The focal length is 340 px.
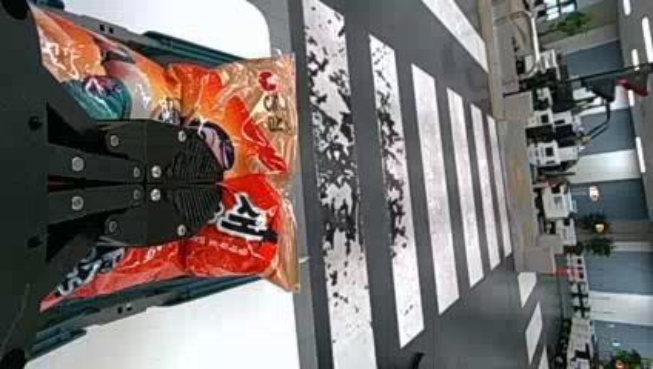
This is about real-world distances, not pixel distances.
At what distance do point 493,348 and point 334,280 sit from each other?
3331mm

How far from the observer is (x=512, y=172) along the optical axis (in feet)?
19.605

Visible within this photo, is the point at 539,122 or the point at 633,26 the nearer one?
the point at 539,122

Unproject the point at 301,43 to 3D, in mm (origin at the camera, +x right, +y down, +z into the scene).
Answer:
(-140, -763, 1821)

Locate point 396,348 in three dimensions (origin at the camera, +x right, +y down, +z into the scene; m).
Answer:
(0.469, 1.114, 2.231)

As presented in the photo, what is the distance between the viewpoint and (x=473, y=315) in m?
3.590

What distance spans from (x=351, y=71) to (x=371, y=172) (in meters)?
0.685

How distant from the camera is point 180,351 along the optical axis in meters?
0.386

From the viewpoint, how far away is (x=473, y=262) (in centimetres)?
377.3

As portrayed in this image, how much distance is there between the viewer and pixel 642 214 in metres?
10.695

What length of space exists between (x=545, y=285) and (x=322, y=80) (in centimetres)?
886.8

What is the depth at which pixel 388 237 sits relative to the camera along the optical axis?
7.614 feet

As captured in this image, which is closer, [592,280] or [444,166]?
[444,166]

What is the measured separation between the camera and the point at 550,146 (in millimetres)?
7517

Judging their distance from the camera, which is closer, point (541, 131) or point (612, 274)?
point (541, 131)

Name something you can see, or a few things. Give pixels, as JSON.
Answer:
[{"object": "snack bags", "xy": [251, 237]}]

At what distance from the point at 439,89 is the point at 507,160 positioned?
3106 millimetres

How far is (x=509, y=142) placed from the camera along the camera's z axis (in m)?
6.082
